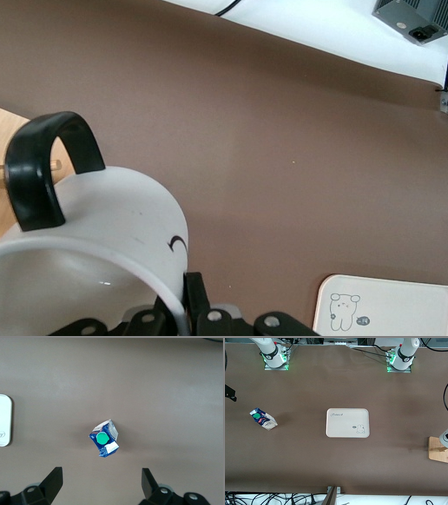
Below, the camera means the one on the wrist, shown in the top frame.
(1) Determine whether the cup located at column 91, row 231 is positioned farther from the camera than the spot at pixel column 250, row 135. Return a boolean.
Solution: False
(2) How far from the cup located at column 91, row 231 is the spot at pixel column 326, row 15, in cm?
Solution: 58.7
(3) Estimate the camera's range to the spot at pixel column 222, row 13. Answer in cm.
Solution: 52.0
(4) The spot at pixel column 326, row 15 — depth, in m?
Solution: 0.581
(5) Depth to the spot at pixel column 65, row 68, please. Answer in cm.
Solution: 44.2
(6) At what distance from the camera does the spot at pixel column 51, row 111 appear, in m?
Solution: 0.438
